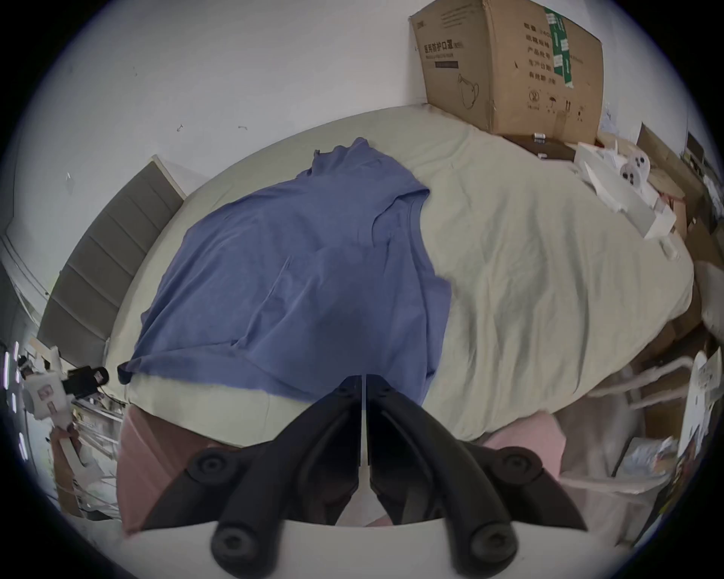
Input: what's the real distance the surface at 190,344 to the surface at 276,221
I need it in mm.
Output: 262 mm
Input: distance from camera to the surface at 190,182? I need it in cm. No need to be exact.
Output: 92 cm
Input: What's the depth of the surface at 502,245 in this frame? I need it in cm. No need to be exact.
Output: 22 cm
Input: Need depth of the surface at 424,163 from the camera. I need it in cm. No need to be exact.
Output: 37 cm
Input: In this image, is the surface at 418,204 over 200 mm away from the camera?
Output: yes
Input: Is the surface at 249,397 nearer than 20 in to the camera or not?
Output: yes
